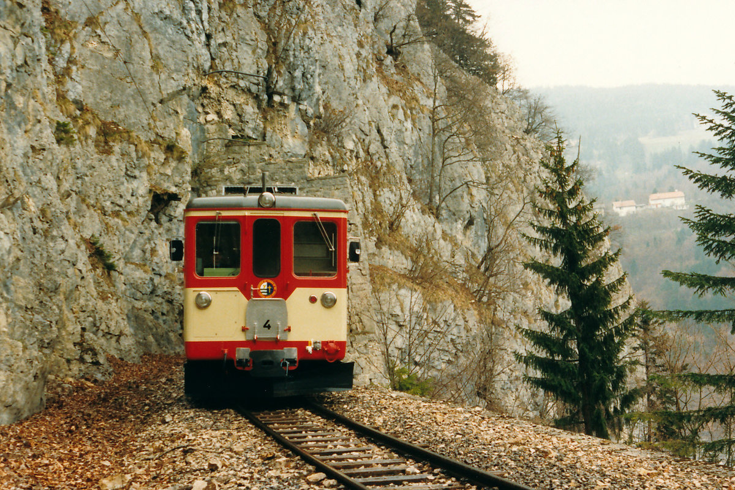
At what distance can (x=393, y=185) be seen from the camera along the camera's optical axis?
103ft

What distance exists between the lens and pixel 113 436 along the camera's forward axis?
27.7 feet

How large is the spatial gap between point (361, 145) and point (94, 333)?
18.6 meters

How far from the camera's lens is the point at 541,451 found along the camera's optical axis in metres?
6.94

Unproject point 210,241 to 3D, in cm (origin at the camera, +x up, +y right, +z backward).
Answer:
(6, -235, -968)

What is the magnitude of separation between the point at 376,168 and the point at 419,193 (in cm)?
503

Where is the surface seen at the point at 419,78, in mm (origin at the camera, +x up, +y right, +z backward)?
(9843, 3058, -38188)

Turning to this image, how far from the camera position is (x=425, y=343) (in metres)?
26.6

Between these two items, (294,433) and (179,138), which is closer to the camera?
(294,433)

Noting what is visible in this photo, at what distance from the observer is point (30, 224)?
396 inches

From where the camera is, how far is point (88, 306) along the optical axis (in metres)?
13.1

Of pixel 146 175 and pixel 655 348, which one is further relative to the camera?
pixel 655 348

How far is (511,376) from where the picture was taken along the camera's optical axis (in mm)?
29859

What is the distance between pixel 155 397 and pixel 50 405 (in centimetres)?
177

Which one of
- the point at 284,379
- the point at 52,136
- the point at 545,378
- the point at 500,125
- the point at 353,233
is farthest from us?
the point at 500,125

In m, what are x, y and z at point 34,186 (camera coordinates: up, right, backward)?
(0.97, -5.46, -10.61)

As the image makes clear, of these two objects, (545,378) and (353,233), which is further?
(353,233)

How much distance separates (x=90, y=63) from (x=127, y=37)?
1.82 m

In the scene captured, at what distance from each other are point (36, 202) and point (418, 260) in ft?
67.7

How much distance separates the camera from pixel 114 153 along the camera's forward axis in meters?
16.7

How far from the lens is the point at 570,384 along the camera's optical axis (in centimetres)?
1717

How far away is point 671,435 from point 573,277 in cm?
723

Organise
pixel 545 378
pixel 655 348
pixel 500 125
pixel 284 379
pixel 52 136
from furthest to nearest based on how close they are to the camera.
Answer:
pixel 500 125 > pixel 655 348 > pixel 545 378 > pixel 52 136 > pixel 284 379
